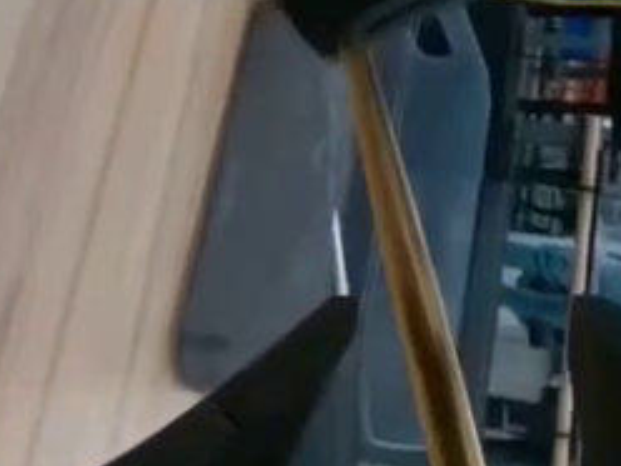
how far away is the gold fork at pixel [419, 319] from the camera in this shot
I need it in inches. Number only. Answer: 4.5
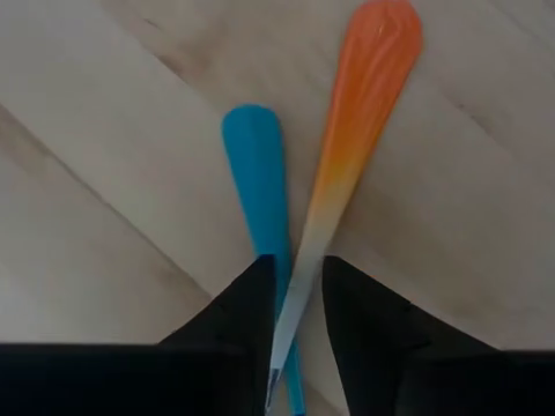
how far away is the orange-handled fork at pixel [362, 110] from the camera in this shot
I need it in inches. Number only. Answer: 4.4
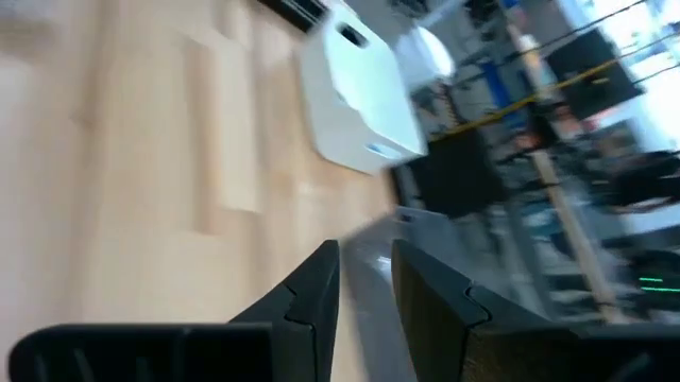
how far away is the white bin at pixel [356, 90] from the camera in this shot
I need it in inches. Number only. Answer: 21.3
